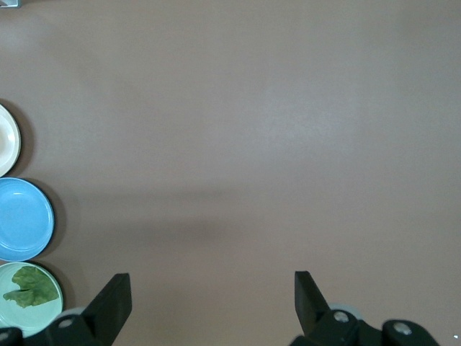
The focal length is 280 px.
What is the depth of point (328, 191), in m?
0.62
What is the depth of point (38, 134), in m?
0.65
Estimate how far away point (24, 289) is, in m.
0.66
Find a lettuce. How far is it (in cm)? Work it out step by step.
Location: (31, 287)
Edge pixels: (24, 308), (43, 272)
Size in the image = √((43 − 24)² + (308 − 272)²) = 41 px
Physical size ≈ 10.1 cm
Depth = focal length × physical size ÷ size in the image = 280 × 10.1 ÷ 41 = 69.0 cm
